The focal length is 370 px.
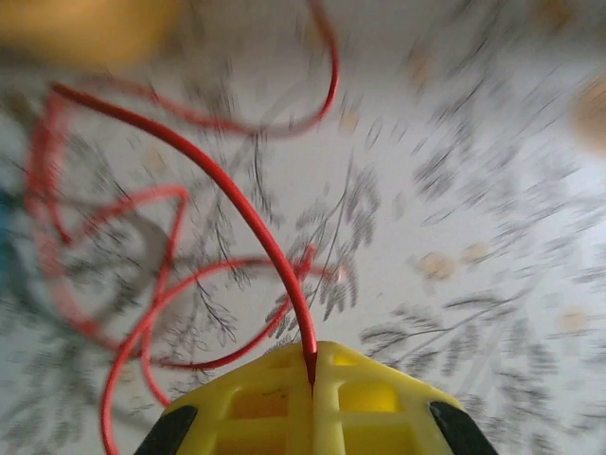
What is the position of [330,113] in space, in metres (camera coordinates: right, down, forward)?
(0.011, -0.051, 0.164)

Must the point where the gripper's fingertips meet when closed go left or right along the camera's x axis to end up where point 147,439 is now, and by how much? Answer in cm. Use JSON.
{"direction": "left", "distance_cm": 2.6}

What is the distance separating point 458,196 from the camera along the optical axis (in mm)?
165

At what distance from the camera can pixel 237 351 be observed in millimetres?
166

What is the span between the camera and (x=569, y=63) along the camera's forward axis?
0.538 feet

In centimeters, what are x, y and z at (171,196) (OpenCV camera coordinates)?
(-6.0, -1.4, 16.5)

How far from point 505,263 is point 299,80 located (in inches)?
4.87

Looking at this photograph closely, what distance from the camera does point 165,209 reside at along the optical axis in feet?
0.541

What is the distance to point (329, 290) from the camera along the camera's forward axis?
16.5 cm

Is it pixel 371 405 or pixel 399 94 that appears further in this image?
pixel 399 94

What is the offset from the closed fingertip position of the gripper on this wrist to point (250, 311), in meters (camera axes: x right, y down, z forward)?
(-0.027, 0.003, 0.072)

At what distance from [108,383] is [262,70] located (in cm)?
15.7

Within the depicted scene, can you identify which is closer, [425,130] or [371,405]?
[371,405]

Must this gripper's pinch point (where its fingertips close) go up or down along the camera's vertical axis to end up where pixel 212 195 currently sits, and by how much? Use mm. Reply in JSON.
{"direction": "up", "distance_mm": 49}

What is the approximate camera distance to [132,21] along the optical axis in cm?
14.8

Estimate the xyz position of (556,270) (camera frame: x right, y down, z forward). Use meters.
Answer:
(0.113, 0.019, 0.165)

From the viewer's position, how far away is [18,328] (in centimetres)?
16.5

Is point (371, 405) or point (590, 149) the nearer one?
point (371, 405)

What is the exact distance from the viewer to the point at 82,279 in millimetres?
165

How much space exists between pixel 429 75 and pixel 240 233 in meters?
0.110

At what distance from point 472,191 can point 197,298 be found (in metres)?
0.132

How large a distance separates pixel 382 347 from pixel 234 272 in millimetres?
74

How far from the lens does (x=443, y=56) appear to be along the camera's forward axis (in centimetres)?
16.4

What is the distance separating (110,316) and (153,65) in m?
0.114

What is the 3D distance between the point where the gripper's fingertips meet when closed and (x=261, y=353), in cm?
7.8
